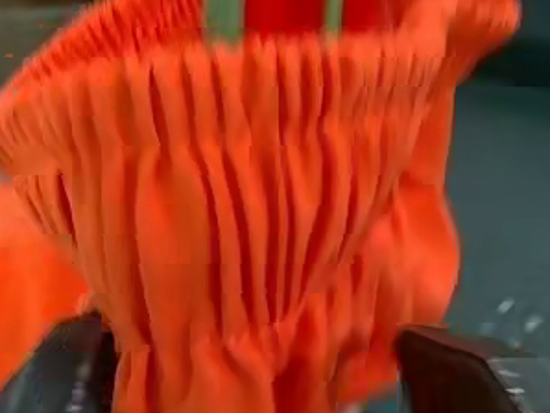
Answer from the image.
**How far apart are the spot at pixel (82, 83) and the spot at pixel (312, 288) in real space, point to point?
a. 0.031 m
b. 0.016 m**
a

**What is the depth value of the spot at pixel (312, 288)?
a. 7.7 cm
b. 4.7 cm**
a

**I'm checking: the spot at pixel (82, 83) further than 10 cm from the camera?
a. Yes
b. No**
b

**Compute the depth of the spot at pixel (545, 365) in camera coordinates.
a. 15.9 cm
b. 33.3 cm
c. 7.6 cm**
c

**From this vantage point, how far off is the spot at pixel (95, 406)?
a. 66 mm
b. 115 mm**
a

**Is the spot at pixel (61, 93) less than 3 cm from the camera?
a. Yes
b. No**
b

